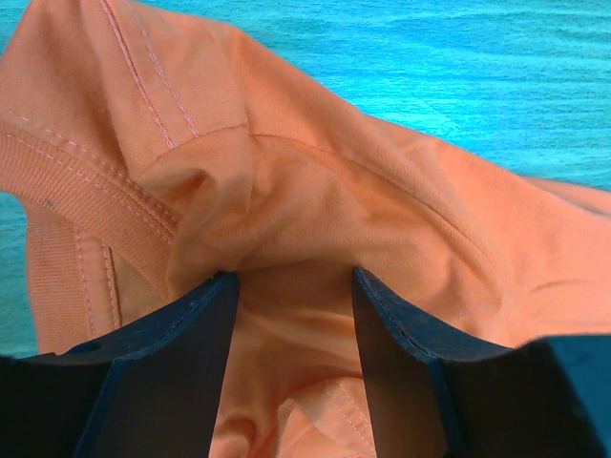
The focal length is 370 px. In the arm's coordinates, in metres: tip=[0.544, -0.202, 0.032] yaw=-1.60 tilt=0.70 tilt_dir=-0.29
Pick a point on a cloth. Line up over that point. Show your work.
Cloth: at (173, 156)
Spot straight below the gripper: (293, 275)
Gap right in the image ≈ -0.040 m
Gap up in the image ≈ 0.047 m
Image right, in the arm's axes = (cos(yaw), sin(yaw)) = (cos(-1.60), sin(-1.60)) = (-0.029, -1.000)
Image up, in the arm's axes = (-sin(yaw), cos(yaw)) = (1.000, -0.029)
Move = gap right × image right + gap up × image up = -0.040 × (-0.029, -1.000) + 0.047 × (1.000, -0.029) = (0.048, 0.039) m
Goal = tip + move = (0.544, -0.202) + (0.048, 0.039) = (0.592, -0.163) m
Distance to move = √(0.048² + 0.039²) = 0.062 m
Lined up to begin with (within 0.02 m)? 0.062 ≥ 0.02, so no
